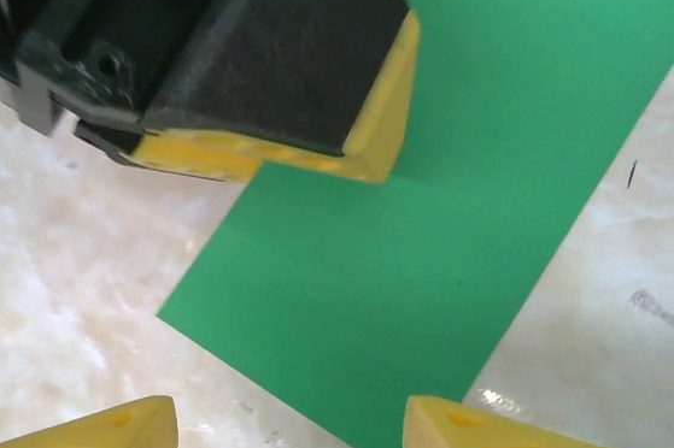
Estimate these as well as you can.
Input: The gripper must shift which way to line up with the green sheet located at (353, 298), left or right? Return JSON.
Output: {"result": "right"}
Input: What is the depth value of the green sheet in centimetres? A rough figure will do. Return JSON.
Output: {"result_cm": 17}
